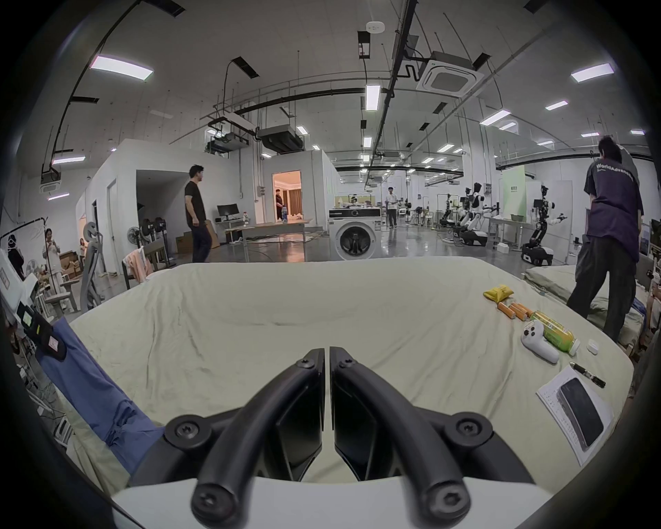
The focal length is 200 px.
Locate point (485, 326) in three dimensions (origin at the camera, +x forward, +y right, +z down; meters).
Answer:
(0.388, 0.400, 0.159)

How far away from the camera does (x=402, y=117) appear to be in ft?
21.768

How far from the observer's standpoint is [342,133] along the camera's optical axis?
7510mm

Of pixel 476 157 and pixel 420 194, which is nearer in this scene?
pixel 476 157

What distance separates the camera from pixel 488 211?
3594mm

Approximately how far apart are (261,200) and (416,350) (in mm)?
7352

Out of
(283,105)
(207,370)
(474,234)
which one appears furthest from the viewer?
(283,105)

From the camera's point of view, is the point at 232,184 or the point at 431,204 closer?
the point at 232,184

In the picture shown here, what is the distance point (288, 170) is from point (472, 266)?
23.091ft

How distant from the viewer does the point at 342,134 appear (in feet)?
24.733

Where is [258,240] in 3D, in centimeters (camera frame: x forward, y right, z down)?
(616.7, -239.6, -81.7)

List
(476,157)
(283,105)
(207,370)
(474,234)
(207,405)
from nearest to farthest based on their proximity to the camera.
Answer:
(207,405), (207,370), (474,234), (476,157), (283,105)

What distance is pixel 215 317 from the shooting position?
0.507m

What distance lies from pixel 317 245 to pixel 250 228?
2778 millimetres

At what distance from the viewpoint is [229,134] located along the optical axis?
464.6 cm

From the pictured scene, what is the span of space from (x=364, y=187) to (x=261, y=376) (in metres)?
7.864

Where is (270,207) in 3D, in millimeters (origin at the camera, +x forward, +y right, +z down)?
(6941, -2257, -2185)

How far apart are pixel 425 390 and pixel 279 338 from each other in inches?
12.97

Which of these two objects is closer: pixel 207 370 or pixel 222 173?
pixel 207 370

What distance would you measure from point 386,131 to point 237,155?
20.543 feet

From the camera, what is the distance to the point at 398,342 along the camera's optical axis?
15.56 inches

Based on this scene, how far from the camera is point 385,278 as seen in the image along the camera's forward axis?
0.772 metres

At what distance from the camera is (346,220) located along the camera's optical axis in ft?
6.913
